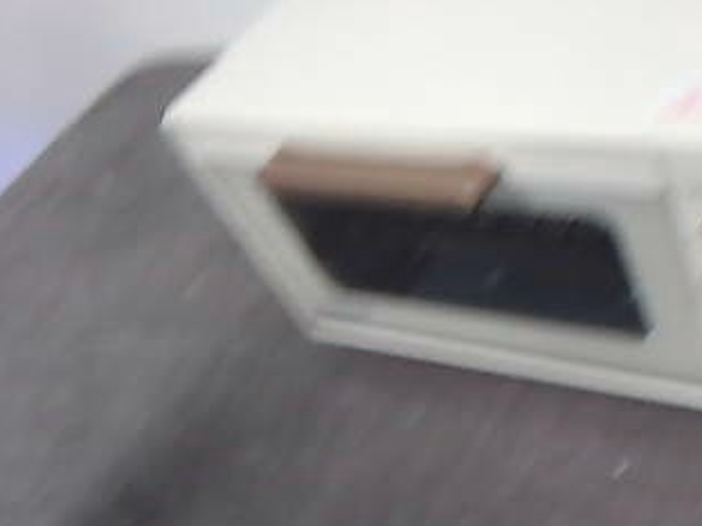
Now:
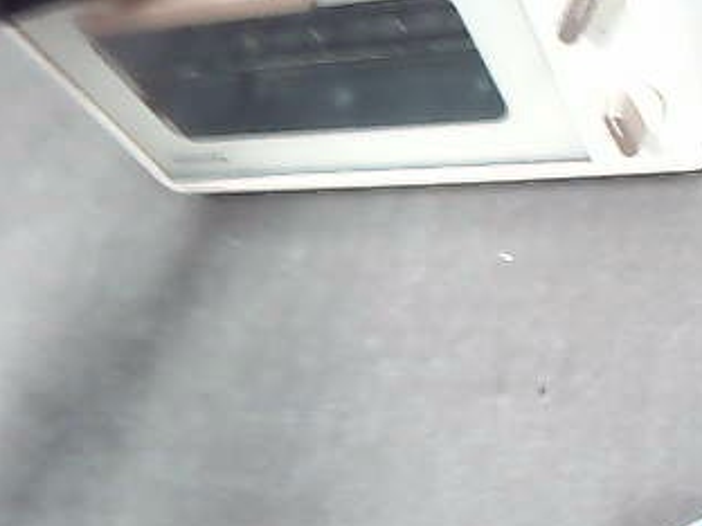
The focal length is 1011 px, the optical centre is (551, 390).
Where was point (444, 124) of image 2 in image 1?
[586, 329]
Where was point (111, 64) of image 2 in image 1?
[285, 214]
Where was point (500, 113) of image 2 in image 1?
[644, 331]
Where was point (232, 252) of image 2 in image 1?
[354, 401]
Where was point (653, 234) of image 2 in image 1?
out of view
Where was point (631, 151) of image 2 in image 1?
out of view
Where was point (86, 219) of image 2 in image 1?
[230, 337]
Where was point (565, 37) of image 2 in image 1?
out of view
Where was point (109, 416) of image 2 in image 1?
out of view
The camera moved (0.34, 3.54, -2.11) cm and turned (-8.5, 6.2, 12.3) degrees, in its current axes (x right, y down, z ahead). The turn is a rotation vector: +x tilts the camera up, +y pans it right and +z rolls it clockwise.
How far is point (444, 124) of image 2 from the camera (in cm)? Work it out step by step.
In image 1: (586, 329)
Lens distortion: small
With the camera's turn undone = (586, 329) rotated by (8.5, -6.2, -12.3) degrees = (446, 182)
Disparity in y = 182 - 124 = 58 px
Pixels from centre = 182 - 390 = -208 px
Depth = (focal length × move down - pixels from centre × move ahead) / disparity = (1011 × 3.54 - (-208) × (-2.11)) / 58 = (3578.94 - 438.88) / 58 = 3140.06 / 58 = 54.1 cm
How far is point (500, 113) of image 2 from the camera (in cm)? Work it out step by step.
In image 1: (644, 331)
Lens distortion: small
With the camera's turn undone = (644, 331) rotated by (8.5, -6.2, -12.3) degrees = (505, 172)
Disparity in y = 172 - 113 = 59 px
Pixels from centre = 172 - 390 = -218 px
Depth = (focal length × move down - pixels from centre × move ahead) / disparity = (1011 × 3.54 - (-218) × (-2.11)) / 59 = (3578.94 - 459.98) / 59 = 3118.96 / 59 = 52.9 cm
